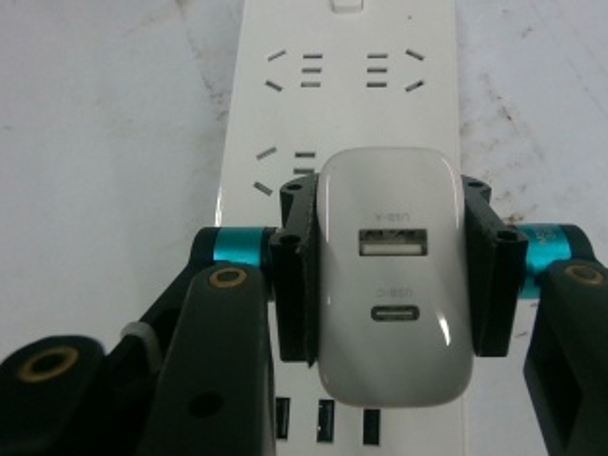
- If a point cloud filter discards everything beyond a cutoff distance, which of the white power strip or the charger could survive while the other is cut?
- the charger
- If a level laser beam moves upward across the image from its bottom, which of the white power strip or the charger does it cross first?
- the charger
- If a depth cutoff kept only the closer of the charger and the white power strip, would the charger be cut out?
- no
